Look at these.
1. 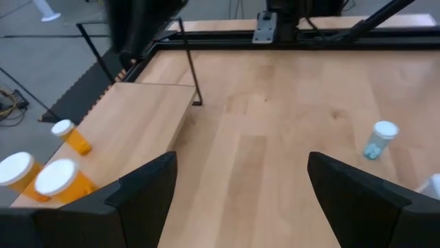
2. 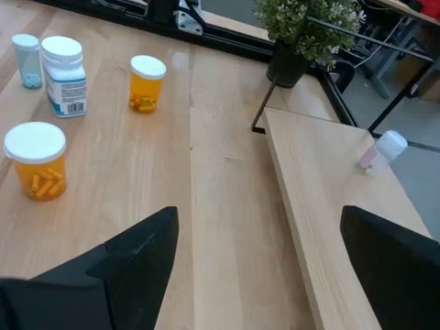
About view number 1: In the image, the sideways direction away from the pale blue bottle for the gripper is left.
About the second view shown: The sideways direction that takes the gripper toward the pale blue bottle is left.
